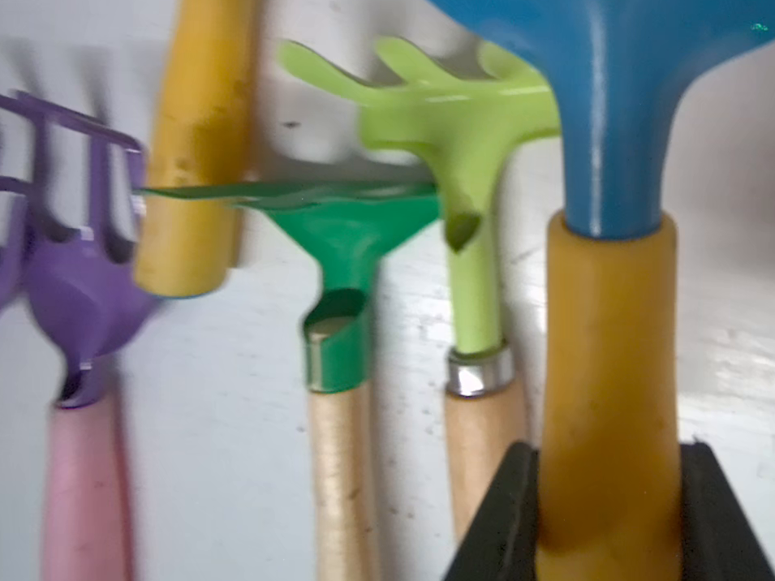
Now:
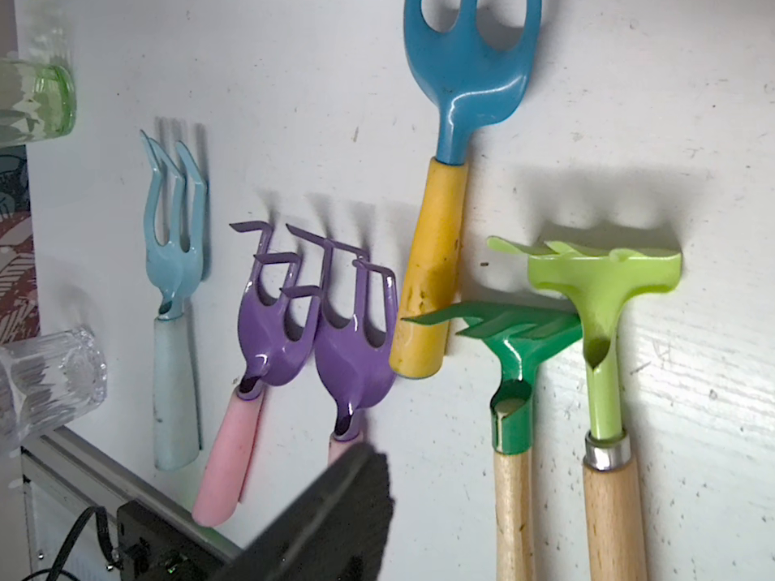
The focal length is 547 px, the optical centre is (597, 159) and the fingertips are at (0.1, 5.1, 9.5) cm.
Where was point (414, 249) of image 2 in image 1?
[166, 94]
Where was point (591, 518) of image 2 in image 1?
[455, 467]
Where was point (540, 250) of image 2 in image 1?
[379, 80]
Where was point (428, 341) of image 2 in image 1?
[198, 237]
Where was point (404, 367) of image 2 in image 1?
[159, 282]
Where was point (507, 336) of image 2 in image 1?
[325, 219]
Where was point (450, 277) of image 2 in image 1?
[233, 142]
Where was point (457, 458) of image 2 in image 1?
[259, 413]
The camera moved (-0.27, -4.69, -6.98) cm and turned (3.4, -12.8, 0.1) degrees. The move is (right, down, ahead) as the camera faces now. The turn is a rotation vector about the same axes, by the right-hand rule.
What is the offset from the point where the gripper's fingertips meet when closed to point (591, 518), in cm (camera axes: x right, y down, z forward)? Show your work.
Match in image 1: (455, 467)
Lens distortion: small, but non-square pixels can throw off triangulation
Depth by eye ≈ 22.5 cm
Right of the camera ≈ -0.3 cm
Down from the camera ≈ 13.8 cm
Offset = (right, down, depth) − fingertips = (-0.3, 13.8, 22.5) − (0.1, 5.1, 9.5) = (-0.4, 8.7, 13.0) cm
Between the fingers? no
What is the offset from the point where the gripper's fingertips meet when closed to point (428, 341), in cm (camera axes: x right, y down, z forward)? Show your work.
Match in image 1: (198, 237)
Lens distortion: small, but non-square pixels can throw off triangulation
Depth by eye ≈ 26.1 cm
Right of the camera ≈ -8.1 cm
Down from the camera ≈ 8.1 cm
Offset = (right, down, depth) − fingertips = (-8.1, 8.1, 26.1) − (0.1, 5.1, 9.5) = (-8.2, 3.0, 16.6) cm
Between the fingers? no
